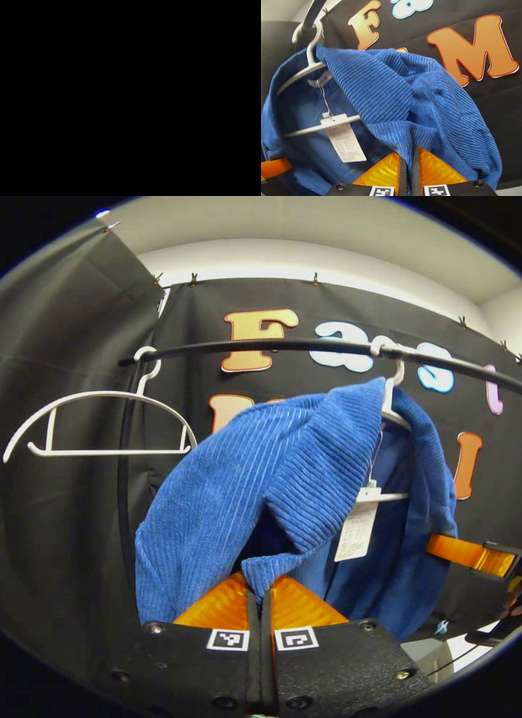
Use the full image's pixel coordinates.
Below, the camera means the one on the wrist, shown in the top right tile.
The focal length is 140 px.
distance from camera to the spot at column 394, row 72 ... 17.0 centimetres
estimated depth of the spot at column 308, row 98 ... 19.9 centimetres
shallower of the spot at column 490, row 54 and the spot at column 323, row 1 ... the spot at column 323, row 1
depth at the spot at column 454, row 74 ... 55.9 centimetres
